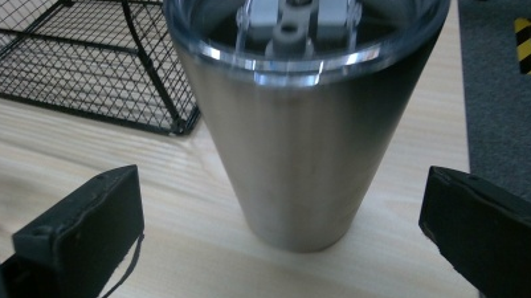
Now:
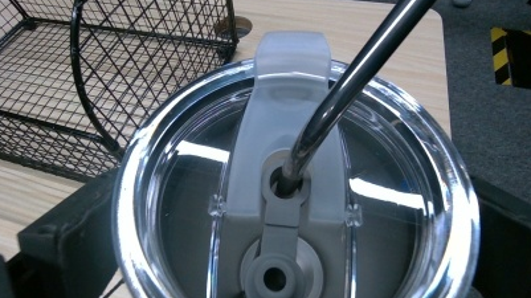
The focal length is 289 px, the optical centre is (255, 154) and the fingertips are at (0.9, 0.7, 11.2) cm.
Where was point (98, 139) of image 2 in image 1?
[135, 52]
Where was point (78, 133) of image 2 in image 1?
[118, 48]
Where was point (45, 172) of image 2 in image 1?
[82, 117]
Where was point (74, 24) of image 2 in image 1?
out of view
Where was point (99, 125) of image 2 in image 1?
[137, 37]
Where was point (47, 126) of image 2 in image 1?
[91, 45]
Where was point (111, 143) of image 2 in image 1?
[146, 59]
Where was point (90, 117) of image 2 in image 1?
[131, 30]
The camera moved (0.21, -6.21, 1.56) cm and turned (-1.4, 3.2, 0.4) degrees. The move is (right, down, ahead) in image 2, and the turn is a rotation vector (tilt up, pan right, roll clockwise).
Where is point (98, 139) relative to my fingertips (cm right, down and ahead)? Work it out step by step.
In image 1: (135, 52)
Lens distortion: small
With the camera's turn undone = (135, 52) rotated by (1.4, -3.2, -0.4) degrees = (114, 42)
Disparity in y = 42 - 139 = -97 px
Pixels from centre = 42 - 154 = -112 px
Depth = (focal length · move down - pixels from centre · move ahead) / disparity = (289 · (-6.21) - (-112) · 1.56) / (-97) = (-1794.69 - (-174.72)) / (-97) = -1619.97 / (-97) = 16.7 cm
Right of the camera = (x - centre x) · depth / focal length = (98 - 255) · 16.7 / 289 = -9.1 cm
Down from the camera = (y - centre y) · depth / focal length = (139 - 154) · 16.7 / 289 = -0.9 cm
Offset = (right, down, depth) - fingertips = (-9.1, -0.9, 16.7) - (0.9, 0.7, 11.2) = (-10.0, -1.6, 5.5) cm
Is that point where the fingertips would close? no
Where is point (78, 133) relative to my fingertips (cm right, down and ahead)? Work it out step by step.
In image 1: (118, 48)
Lens distortion: small
With the camera's turn undone = (118, 48) rotated by (1.4, -3.2, -0.4) degrees = (95, 38)
Disparity in y = 38 - 133 = -95 px
Pixels from centre = 38 - 154 = -116 px
Depth = (focal length · move down - pixels from centre · move ahead) / disparity = (289 · (-6.21) - (-116) · 1.56) / (-95) = (-1794.69 - (-180.96)) / (-95) = -1613.73 / (-95) = 17.0 cm
Right of the camera = (x - centre x) · depth / focal length = (78 - 255) · 17.0 / 289 = -10.4 cm
Down from the camera = (y - centre y) · depth / focal length = (133 - 154) · 17.0 / 289 = -1.2 cm
Offset = (right, down, depth) - fingertips = (-10.4, -1.2, 17.0) - (0.9, 0.7, 11.2) = (-11.3, -1.9, 5.8) cm
Is that point where the fingertips would close? no
